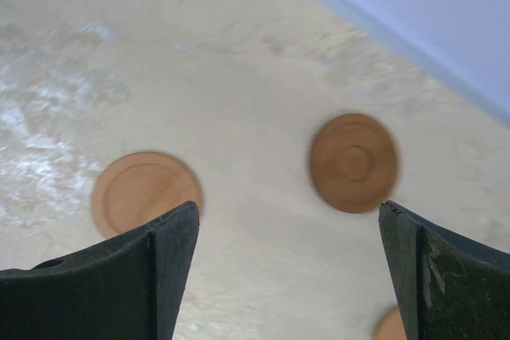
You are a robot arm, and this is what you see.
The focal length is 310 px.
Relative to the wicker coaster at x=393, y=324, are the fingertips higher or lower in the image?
higher
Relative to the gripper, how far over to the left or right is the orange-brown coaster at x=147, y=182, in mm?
left 127 mm
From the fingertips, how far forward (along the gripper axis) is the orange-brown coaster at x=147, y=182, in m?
0.084 m
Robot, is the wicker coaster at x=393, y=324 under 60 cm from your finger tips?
yes
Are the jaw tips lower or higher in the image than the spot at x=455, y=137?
lower
